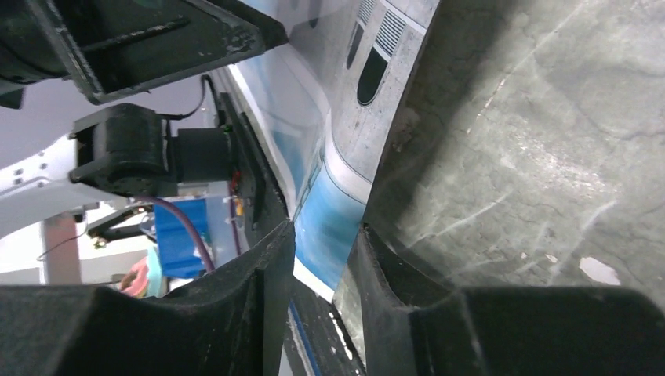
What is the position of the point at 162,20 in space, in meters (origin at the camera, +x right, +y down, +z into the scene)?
(-0.083, -0.079, 0.160)

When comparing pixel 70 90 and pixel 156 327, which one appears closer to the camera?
pixel 156 327

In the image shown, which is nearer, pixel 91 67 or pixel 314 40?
pixel 91 67

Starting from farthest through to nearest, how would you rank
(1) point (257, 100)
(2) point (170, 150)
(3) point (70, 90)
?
1. (3) point (70, 90)
2. (2) point (170, 150)
3. (1) point (257, 100)

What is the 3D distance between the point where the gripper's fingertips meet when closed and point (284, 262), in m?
0.036

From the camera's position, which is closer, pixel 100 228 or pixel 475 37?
pixel 475 37

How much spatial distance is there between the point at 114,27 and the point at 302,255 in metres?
0.144

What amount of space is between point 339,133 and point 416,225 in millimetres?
53

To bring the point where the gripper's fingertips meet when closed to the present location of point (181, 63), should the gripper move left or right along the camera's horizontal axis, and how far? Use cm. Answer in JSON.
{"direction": "left", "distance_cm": 7.3}

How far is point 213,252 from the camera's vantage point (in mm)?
770

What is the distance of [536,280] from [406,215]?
0.056 meters

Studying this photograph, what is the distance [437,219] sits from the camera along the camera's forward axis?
124 mm

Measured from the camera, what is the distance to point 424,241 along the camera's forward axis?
131mm

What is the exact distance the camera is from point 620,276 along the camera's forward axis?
0.241ft

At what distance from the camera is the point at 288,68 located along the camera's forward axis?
230mm

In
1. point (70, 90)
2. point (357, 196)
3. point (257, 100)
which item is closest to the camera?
point (357, 196)

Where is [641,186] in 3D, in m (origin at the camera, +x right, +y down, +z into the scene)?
(0.062, 0.000, 0.069)

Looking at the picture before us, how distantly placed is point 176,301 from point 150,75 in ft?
0.487

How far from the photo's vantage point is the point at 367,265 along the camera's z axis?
0.100 metres

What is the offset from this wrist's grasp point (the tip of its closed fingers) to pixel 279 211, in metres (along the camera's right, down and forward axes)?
(-0.045, 0.003, 0.144)

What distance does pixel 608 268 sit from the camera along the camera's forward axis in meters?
0.075

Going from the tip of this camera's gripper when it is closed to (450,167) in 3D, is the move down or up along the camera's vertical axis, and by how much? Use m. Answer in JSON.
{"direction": "up", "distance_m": 0.025}

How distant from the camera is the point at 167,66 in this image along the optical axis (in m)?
0.169

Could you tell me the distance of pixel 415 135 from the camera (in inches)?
5.11

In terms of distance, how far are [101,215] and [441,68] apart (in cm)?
137.4

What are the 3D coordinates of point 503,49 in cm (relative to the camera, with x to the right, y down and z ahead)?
(4.6, -3.8, 9.3)

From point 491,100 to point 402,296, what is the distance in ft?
0.208
